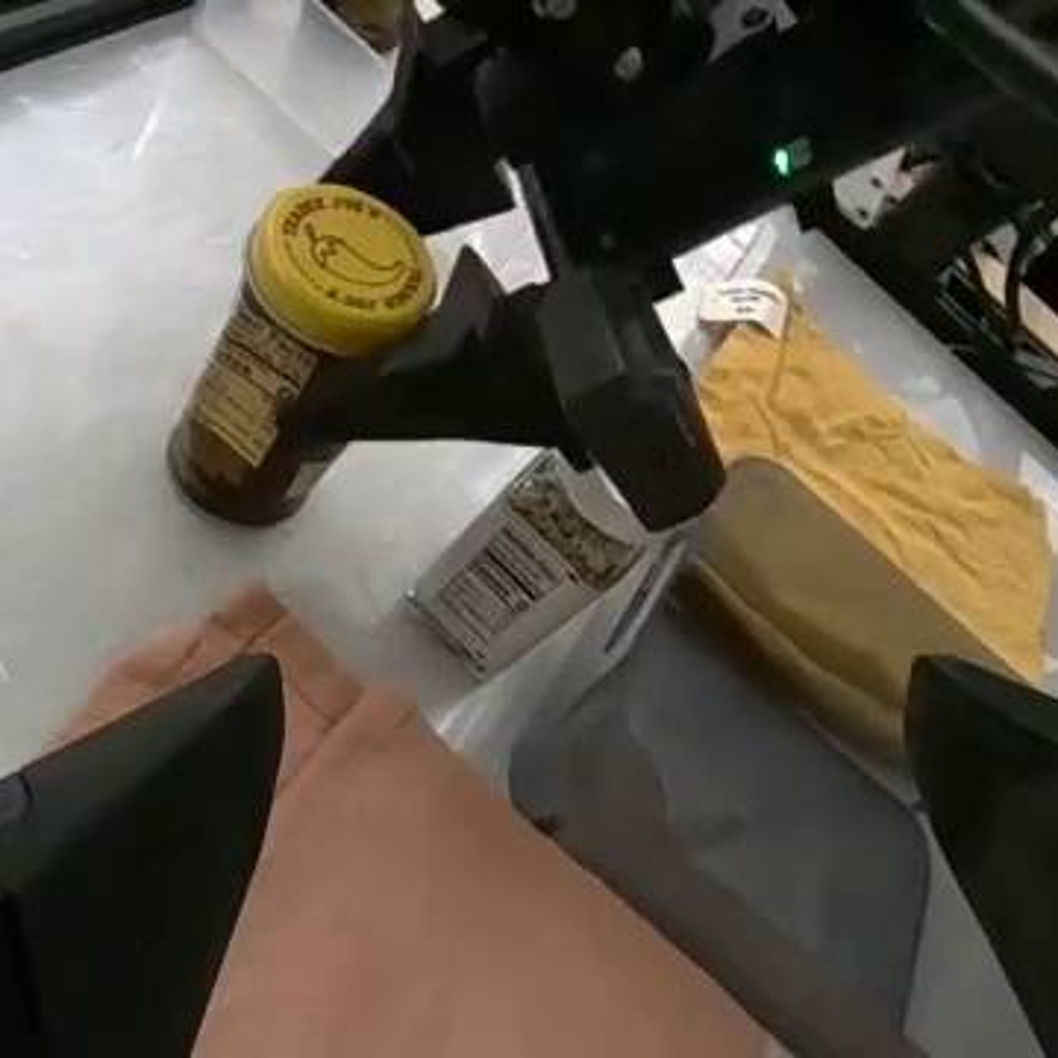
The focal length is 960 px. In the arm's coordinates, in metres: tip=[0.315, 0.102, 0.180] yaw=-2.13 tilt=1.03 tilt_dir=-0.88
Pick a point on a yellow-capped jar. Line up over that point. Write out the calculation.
Yellow-capped jar: pixel (339, 263)
Where the gripper would land: (228, 980)
Error right in the picture: about -0.023 m (measured in the arm's xy plane; from this camera angle, the point appears right of the landing spot)
Error up in the picture: about 0.148 m
Picture right, in the arm's axes = (cos(yaw), sin(yaw)) = (cos(-2.13), sin(-2.13)) = (-0.531, -0.848)
Picture up, in the arm's axes = (-sin(yaw), cos(yaw)) = (0.848, -0.531)
Move = error right * picture right + error up * picture up = -0.023 * (-0.531, -0.848) + 0.148 * (0.848, -0.531) = (0.138, -0.059) m
Goal = tip + move = (0.315, 0.102) + (0.138, -0.059) = (0.453, 0.043) m
Distance to move = sqrt(0.138^2 + (-0.059)^2) = 0.150 m
Already lined up (within 0.02 m)? 0.150 >= 0.02, so no
